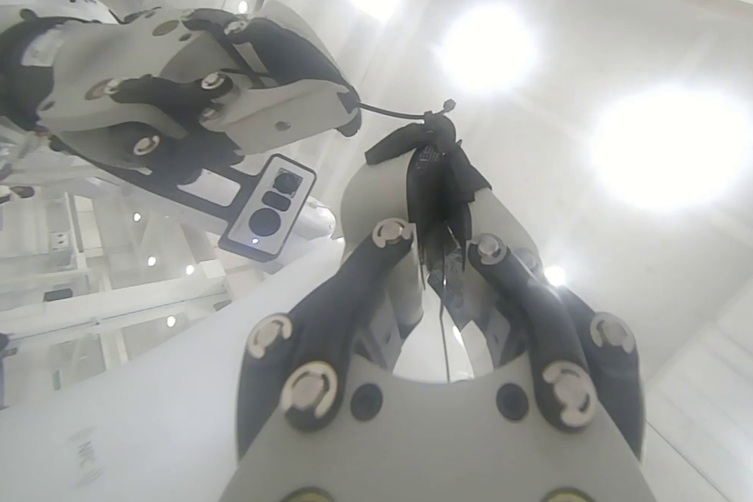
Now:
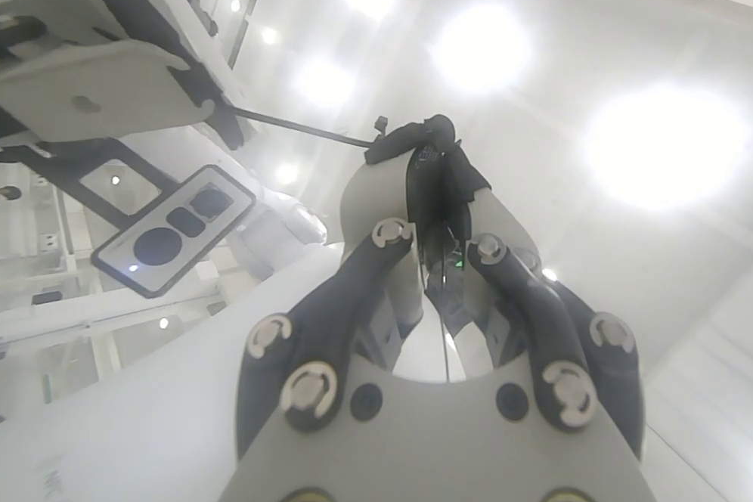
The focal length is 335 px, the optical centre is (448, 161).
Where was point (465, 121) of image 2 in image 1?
[468, 122]
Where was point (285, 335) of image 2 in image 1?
on the gripper
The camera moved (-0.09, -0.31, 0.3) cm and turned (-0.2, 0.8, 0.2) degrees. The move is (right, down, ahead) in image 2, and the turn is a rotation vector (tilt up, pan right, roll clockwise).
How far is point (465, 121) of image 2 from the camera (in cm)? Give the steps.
Same point in image 1: (468, 122)
Lens distortion: small
Without the rotation = (468, 122) rotated by (0.2, -0.8, -0.2) degrees = (463, 121)
Parallax in x = 463 - 465 = -2 px, too small to triangulate
Depth ~ 292.2 cm
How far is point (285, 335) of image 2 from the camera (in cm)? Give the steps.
Same point in image 1: it moves with the camera, so can't triangulate
Depth ~ 7.0 cm
